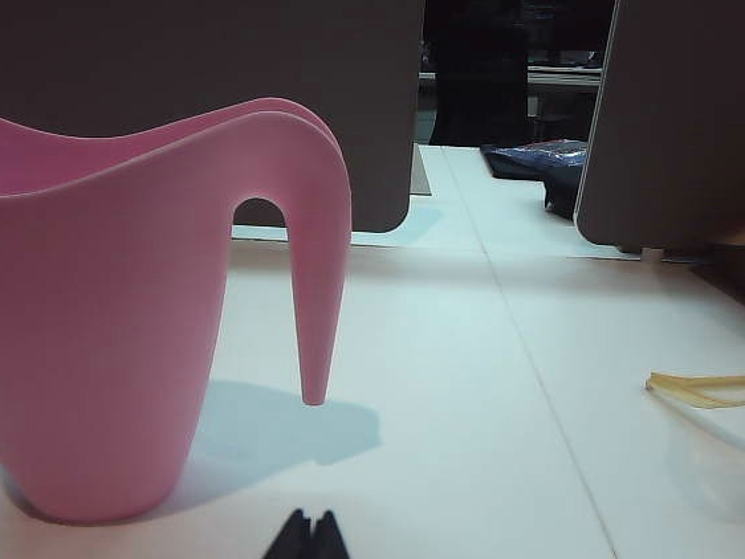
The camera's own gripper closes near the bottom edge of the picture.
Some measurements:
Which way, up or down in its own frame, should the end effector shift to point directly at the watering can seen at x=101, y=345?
down
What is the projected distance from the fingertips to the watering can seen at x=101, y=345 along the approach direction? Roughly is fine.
approximately 14 cm
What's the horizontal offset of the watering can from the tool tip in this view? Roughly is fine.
11 cm to the left
